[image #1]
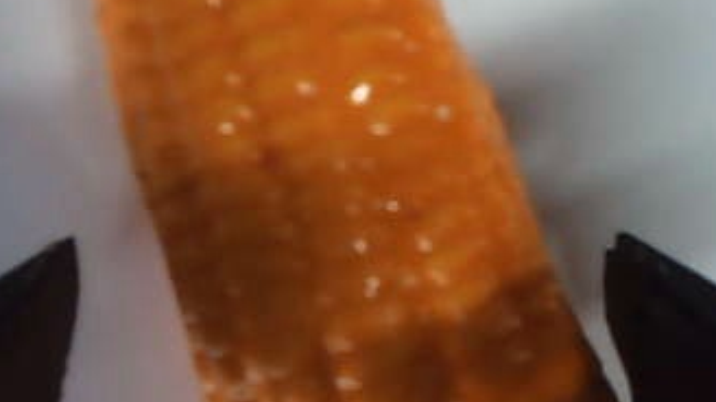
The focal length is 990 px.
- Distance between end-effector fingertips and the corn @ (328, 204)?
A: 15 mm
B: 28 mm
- B
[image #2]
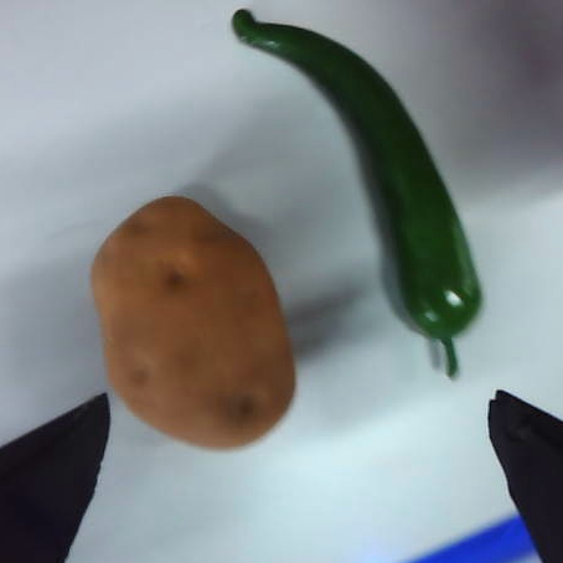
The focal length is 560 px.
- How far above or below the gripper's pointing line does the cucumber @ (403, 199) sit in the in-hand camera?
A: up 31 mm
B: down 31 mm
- A
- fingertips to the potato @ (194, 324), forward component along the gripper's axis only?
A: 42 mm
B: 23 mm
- A
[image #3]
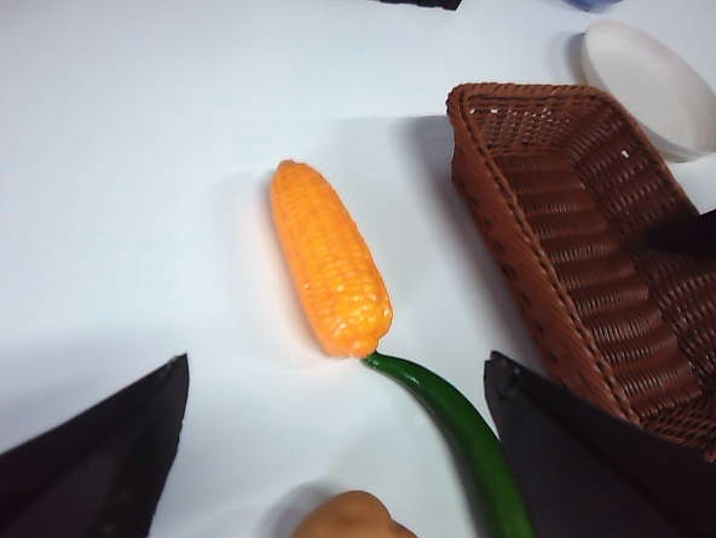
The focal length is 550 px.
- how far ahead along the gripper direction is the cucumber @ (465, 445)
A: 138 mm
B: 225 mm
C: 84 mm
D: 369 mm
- A
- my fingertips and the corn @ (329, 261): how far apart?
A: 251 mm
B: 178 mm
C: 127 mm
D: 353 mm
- B
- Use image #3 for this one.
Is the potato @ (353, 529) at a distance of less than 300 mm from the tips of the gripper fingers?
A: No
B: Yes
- B
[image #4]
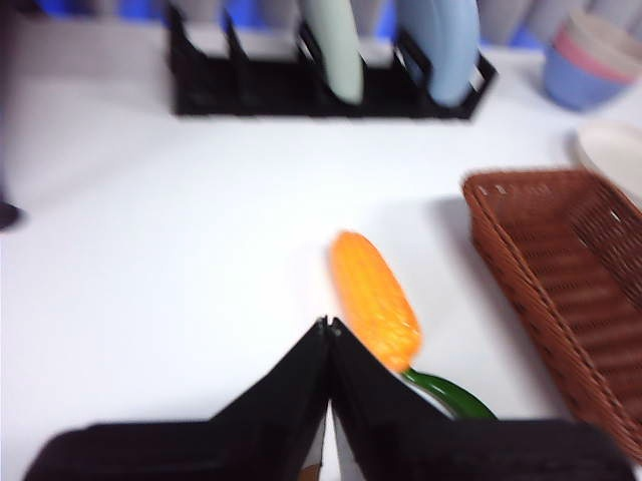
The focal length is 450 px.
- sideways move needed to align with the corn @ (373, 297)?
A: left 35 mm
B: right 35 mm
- B
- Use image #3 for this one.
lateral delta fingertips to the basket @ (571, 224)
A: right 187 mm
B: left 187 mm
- A
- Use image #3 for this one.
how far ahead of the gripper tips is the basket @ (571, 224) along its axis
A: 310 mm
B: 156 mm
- A
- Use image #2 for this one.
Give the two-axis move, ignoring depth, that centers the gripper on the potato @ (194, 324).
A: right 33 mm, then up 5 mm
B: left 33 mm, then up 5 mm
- B
